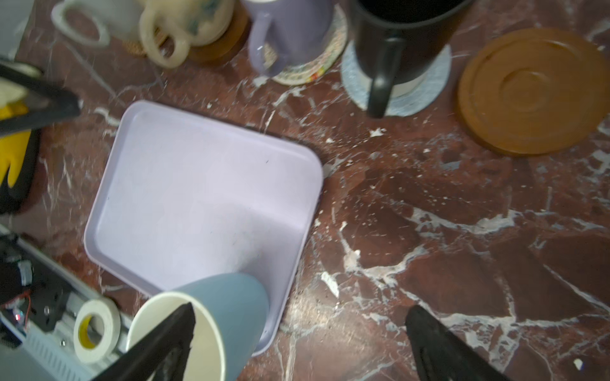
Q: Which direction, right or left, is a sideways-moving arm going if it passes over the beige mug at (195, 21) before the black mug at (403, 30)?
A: Right.
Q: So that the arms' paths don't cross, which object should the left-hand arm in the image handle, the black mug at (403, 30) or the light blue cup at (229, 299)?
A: The light blue cup.
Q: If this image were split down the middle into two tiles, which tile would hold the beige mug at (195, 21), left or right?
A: Left.
